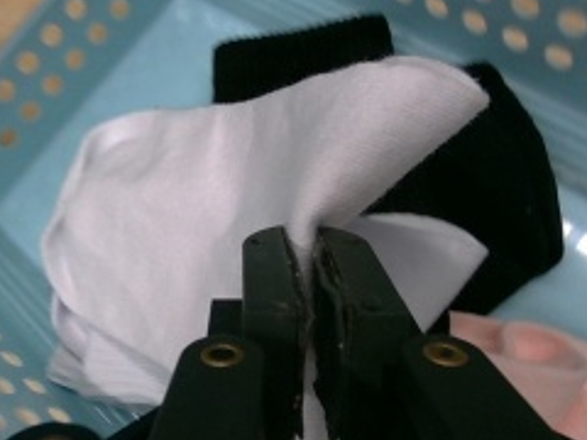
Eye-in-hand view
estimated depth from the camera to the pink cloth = 14.3 cm
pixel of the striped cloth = Not in frame
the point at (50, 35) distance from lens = 21.1 cm
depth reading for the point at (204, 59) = 23.5 cm
